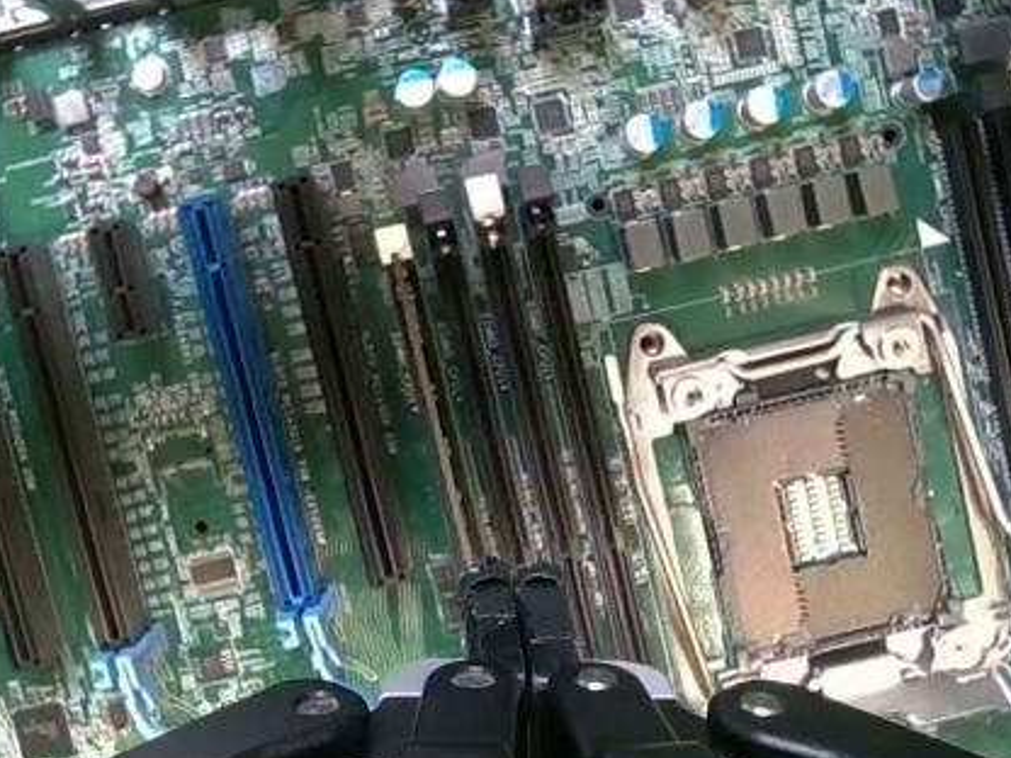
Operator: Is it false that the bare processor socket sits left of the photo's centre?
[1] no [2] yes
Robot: 2
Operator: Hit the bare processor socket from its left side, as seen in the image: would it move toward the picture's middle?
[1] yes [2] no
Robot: 2
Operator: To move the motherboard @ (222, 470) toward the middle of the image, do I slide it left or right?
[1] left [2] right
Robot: 2
